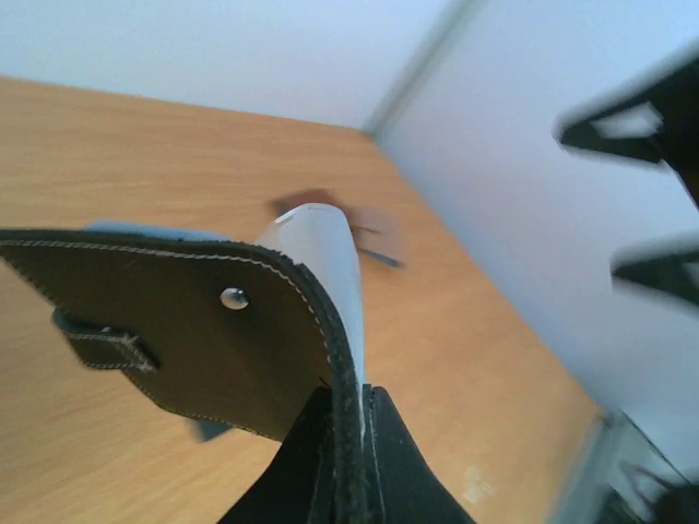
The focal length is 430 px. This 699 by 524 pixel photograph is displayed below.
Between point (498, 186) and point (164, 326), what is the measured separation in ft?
2.501

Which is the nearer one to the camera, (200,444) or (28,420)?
(28,420)

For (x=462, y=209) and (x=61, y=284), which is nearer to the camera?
(x=61, y=284)

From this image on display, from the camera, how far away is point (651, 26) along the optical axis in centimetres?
61.8

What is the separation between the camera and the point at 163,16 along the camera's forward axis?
525 mm

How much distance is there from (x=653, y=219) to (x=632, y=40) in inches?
10.67

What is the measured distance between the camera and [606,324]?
2.338ft

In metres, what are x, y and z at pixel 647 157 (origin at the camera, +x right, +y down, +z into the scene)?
(0.169, -0.057, 0.238)

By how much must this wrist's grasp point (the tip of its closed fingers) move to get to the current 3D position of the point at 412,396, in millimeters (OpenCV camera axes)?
(75, 124, 393)

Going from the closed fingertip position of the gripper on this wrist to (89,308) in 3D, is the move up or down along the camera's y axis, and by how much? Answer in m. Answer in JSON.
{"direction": "up", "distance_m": 0.020}

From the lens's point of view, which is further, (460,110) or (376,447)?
(460,110)

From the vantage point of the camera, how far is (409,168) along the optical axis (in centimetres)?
90.0

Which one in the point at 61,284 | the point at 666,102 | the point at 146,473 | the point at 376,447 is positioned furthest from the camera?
the point at 146,473

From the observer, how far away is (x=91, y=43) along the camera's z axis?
0.500 meters

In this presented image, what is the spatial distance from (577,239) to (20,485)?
0.768 m

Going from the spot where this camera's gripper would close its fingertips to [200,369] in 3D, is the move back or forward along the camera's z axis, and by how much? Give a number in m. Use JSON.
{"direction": "forward", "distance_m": 0.040}

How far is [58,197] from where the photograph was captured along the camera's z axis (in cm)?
40.7

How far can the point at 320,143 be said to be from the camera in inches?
31.49

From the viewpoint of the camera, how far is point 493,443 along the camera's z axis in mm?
508

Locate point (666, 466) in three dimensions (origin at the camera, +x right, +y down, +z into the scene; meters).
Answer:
(0.519, 0.337, 0.686)

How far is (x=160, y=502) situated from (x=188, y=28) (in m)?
0.546

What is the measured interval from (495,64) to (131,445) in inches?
30.99

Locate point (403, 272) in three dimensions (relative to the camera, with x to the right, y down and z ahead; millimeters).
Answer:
(88, 21, 658)

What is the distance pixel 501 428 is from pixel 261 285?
20.85 inches

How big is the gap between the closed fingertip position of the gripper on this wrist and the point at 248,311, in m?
0.034

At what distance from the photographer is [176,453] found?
0.314m

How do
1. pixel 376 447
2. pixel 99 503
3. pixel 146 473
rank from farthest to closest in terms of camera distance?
pixel 146 473 > pixel 99 503 > pixel 376 447
